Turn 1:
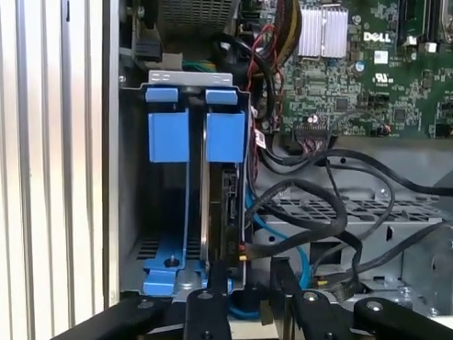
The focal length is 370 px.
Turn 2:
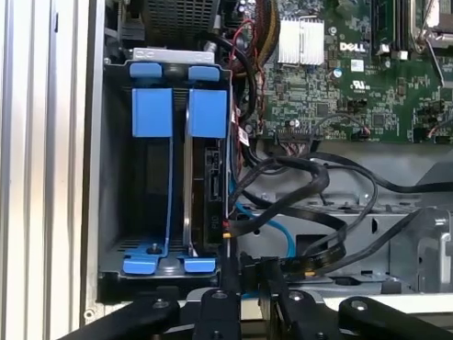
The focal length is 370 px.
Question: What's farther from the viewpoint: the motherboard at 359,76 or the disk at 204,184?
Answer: motherboard

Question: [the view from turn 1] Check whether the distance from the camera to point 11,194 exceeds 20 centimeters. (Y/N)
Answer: Y

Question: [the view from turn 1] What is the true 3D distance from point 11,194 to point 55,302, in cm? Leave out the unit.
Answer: 11.1

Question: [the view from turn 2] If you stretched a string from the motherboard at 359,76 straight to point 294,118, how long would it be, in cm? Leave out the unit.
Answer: 8.0

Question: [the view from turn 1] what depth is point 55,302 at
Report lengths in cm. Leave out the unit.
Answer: 34.6

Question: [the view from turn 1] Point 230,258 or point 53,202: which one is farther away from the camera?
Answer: point 53,202

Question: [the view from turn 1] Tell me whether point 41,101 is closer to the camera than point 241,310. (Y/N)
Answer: N

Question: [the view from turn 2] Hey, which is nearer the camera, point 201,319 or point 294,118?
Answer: point 201,319

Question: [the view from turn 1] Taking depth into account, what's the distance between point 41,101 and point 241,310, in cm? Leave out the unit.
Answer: 25.9

